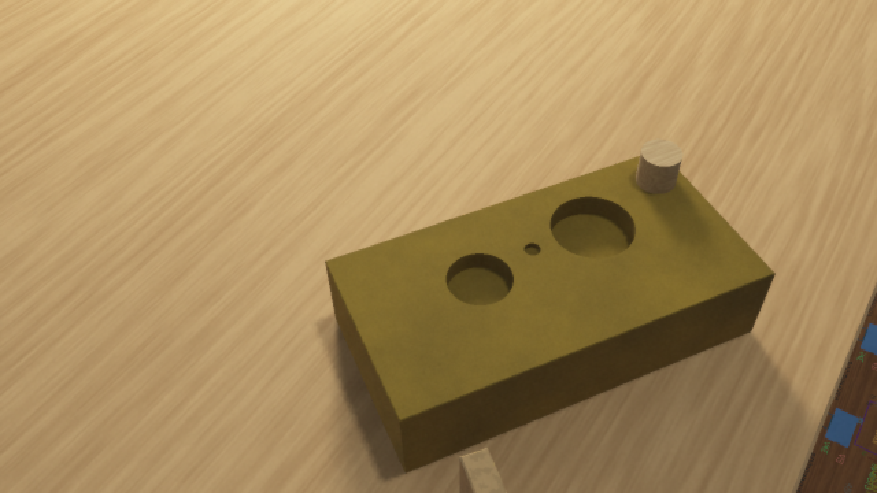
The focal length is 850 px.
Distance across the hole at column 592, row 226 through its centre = 47 mm
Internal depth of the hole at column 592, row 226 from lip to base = 14 mm
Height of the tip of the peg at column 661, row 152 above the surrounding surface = 21 mm
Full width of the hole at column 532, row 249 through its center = 9 mm
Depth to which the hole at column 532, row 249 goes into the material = 3 mm
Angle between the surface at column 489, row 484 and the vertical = 90°
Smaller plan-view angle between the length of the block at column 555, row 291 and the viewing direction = 68°
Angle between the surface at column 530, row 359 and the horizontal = 1°
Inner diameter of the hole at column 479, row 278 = 36 mm
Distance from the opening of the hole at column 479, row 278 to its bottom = 12 mm
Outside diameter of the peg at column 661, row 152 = 23 mm
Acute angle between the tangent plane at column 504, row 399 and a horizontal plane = 90°
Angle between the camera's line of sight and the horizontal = 48°
